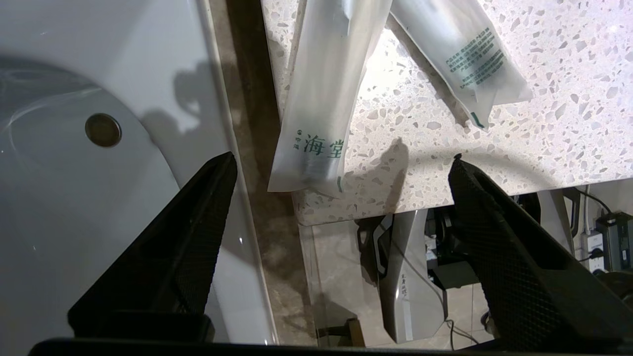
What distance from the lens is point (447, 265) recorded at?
3.329ft

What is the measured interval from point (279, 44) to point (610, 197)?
156.2cm

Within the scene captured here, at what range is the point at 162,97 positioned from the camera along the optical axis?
0.388 metres

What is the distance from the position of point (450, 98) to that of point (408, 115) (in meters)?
0.023

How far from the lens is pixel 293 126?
153mm

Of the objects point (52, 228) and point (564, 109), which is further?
point (52, 228)

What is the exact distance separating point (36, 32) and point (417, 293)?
103.5cm

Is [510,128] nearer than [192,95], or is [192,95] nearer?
[510,128]

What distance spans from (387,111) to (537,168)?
9.1 centimetres

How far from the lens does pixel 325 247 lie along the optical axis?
1241mm

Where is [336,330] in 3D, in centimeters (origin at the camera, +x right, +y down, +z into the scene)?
(8.9, 60.3, 131.8)

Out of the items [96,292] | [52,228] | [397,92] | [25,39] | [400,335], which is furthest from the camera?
[400,335]

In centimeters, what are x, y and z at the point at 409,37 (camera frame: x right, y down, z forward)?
(4.3, -6.6, 14.6)

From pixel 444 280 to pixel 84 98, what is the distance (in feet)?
3.739

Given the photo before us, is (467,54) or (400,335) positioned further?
(400,335)

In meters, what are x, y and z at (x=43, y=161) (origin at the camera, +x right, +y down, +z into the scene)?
(-0.699, -0.055, 0.831)

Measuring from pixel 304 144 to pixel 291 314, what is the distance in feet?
1.426

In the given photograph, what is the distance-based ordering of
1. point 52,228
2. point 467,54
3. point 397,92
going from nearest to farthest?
point 467,54
point 397,92
point 52,228

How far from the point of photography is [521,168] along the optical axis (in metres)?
0.176

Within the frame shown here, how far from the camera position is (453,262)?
3.350ft

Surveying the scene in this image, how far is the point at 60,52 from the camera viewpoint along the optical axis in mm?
369

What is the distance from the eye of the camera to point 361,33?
0.140 m

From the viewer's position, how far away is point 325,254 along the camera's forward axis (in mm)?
1244
